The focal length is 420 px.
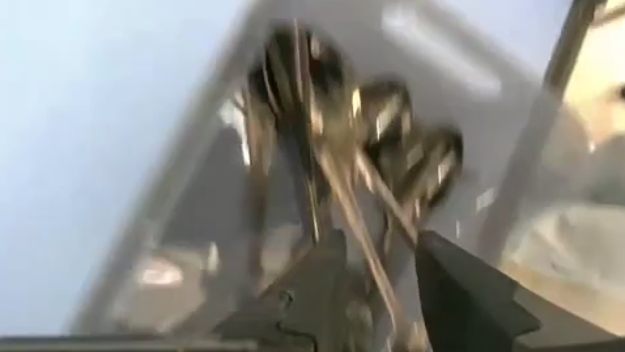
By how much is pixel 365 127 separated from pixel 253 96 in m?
0.057

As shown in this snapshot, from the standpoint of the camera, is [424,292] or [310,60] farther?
[310,60]

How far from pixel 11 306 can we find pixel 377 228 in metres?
0.170

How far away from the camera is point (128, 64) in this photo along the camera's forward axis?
19.1 cm

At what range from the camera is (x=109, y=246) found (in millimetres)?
195

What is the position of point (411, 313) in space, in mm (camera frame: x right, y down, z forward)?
(56, 78, 236)

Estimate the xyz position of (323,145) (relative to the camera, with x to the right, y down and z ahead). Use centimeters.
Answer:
(0.6, -1.5, 20.6)

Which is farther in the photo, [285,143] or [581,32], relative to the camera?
[581,32]

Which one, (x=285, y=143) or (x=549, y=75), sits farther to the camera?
(x=549, y=75)

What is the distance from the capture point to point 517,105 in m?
0.242

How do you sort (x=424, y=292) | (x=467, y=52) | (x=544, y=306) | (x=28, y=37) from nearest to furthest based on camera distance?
(x=544, y=306)
(x=424, y=292)
(x=28, y=37)
(x=467, y=52)

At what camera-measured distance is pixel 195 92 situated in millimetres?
198

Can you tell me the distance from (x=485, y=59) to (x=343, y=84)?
0.298ft

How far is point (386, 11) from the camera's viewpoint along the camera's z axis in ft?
0.712

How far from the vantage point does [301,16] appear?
207 millimetres

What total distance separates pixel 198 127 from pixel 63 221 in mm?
70

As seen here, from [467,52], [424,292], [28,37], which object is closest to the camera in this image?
[424,292]

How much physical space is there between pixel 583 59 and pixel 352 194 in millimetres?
173

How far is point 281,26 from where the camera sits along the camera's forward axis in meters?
0.203

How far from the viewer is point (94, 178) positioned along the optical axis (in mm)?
191

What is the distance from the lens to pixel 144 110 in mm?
194

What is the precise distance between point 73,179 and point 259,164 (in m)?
0.080

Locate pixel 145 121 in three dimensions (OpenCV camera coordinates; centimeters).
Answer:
(-7.4, -2.4, 19.4)
